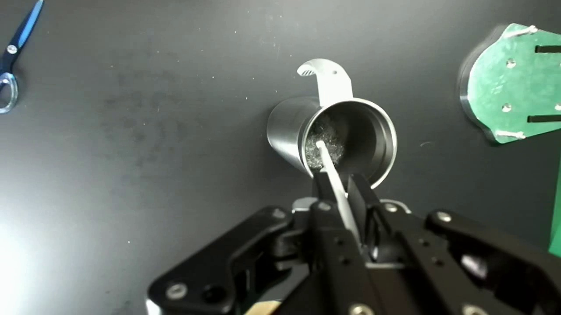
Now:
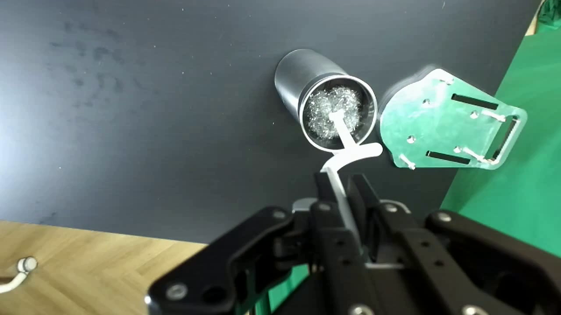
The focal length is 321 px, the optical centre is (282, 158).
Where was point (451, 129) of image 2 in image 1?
[545, 85]
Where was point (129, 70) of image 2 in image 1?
[190, 109]
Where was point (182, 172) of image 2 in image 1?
hidden
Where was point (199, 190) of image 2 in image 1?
hidden
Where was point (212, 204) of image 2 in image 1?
hidden
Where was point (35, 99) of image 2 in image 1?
[94, 167]
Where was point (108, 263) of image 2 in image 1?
out of view
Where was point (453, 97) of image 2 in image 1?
[537, 50]
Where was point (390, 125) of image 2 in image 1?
[480, 97]
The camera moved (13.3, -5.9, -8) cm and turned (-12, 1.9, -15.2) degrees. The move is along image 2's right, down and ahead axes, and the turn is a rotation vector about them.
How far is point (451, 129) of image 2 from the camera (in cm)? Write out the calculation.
Same point in image 1: (545, 85)
Lens distortion: small
Corrected for the turn = (545, 85) rotated by (12, -1.9, 15.2) degrees = (559, 88)
Parallax in x = 559 - 451 = 108 px
Pixels from centre = 559 - 282 = 277 px
Depth = (focal length * move right - pixels from centre * move ahead) / parallax = (321 * 13.3 - 277 * (-8)) / 108 = (4269.3 - (-2216)) / 108 = 6485.3 / 108 = 60.0 cm
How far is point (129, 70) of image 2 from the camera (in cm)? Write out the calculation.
Same point in image 1: (190, 109)
Lens distortion: small
Corrected for the turn = (190, 109) rotated by (12, -1.9, 15.2) degrees = (199, 10)
Parallax in x = 199 - 129 = 70 px
Pixels from centre = 199 - 282 = -83 px
Depth = (focal length * move right - pixels from centre * move ahead) / parallax = (321 * 13.3 - (-83) * (-8)) / 70 = (4269.3 - 664) / 70 = 3605.3 / 70 = 51.5 cm
